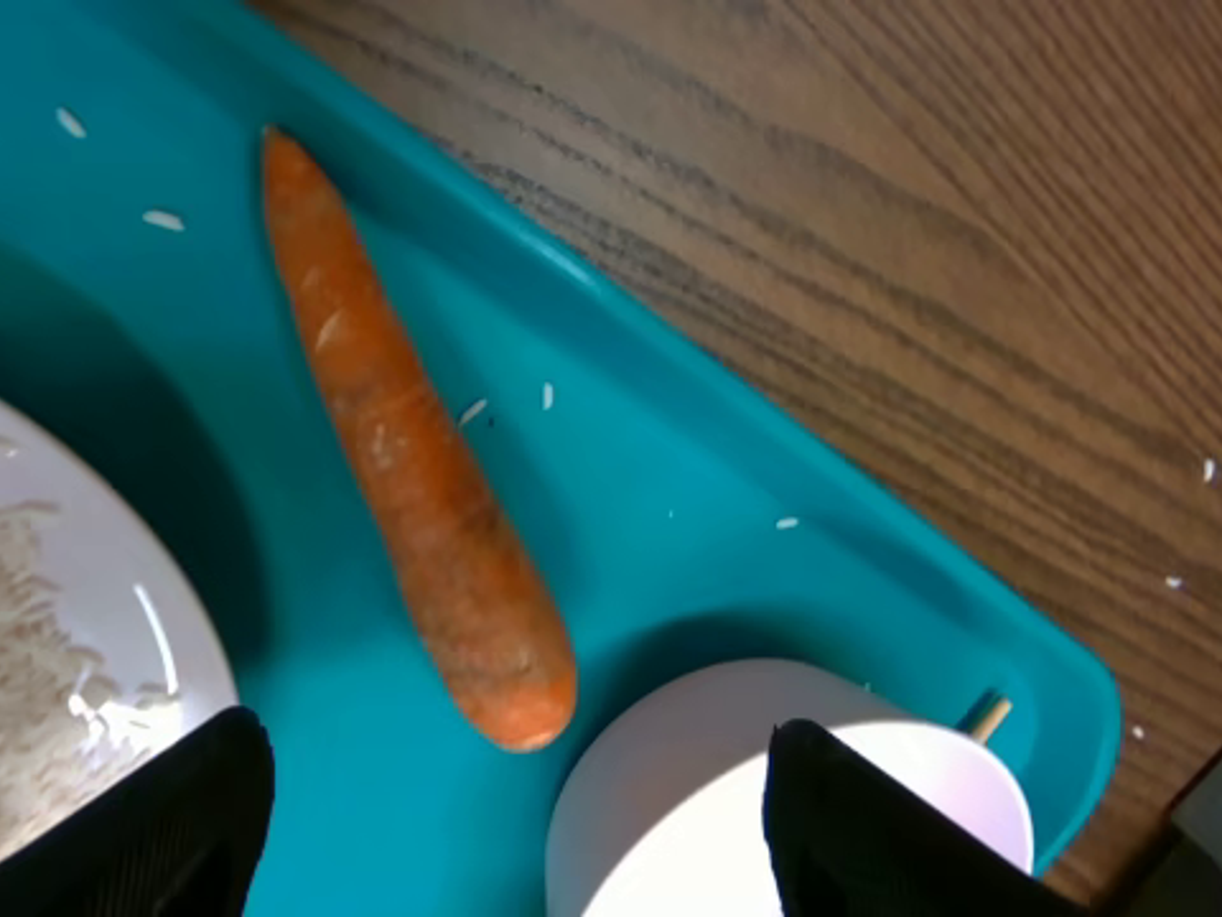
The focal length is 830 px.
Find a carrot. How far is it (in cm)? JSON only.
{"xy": [482, 610], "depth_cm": 16.0}
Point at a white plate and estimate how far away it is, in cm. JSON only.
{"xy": [126, 602], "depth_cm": 16.3}
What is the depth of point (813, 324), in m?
0.192
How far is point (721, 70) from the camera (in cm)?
16.8
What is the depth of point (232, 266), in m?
0.154
